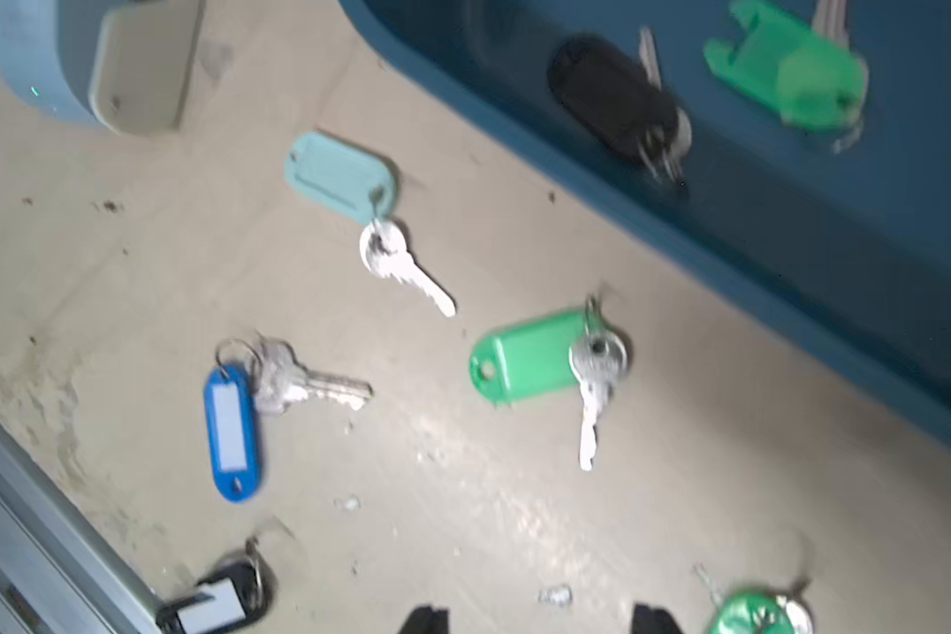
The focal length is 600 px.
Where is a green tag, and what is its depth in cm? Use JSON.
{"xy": [520, 359], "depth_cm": 19.8}
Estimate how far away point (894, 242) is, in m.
0.173
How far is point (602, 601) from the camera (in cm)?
19.3
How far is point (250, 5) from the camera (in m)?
0.232
